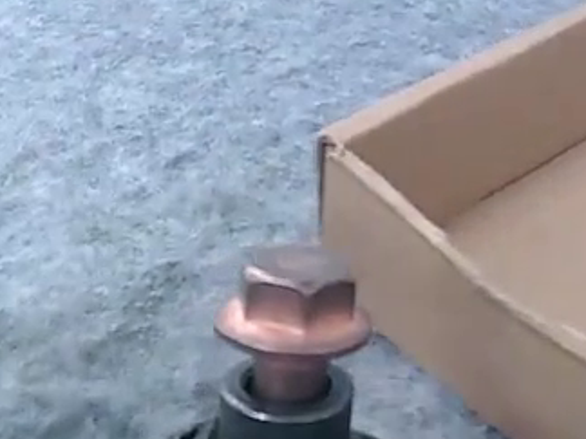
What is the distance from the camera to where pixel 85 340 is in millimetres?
186

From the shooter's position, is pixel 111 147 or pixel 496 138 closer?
pixel 496 138

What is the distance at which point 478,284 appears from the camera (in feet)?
0.44

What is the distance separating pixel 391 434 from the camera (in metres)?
0.16

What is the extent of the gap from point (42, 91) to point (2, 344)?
11.7 centimetres

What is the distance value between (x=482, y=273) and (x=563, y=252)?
69 millimetres

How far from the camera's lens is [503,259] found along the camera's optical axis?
0.20 meters

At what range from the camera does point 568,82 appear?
0.21 meters

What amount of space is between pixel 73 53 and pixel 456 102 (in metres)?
0.17

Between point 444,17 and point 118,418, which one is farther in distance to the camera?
point 444,17

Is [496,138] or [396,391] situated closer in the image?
[396,391]

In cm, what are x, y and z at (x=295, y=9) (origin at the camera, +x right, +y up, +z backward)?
(0.1, 8.0, -31.9)

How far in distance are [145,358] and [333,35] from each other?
162 mm

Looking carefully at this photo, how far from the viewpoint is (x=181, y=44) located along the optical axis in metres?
0.30

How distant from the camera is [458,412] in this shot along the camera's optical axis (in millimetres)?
163

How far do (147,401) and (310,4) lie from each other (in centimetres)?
19.7

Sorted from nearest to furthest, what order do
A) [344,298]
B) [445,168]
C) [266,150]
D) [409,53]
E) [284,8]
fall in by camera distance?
[344,298] < [445,168] < [266,150] < [409,53] < [284,8]

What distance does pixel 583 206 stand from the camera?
21.0cm

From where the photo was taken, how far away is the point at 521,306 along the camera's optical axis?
130mm

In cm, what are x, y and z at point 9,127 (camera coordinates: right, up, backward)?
(-8.8, 2.8, -26.1)

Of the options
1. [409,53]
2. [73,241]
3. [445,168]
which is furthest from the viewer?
[409,53]

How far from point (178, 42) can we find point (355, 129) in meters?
0.15

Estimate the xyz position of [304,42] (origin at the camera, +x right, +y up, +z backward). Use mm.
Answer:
(4, 63, -297)
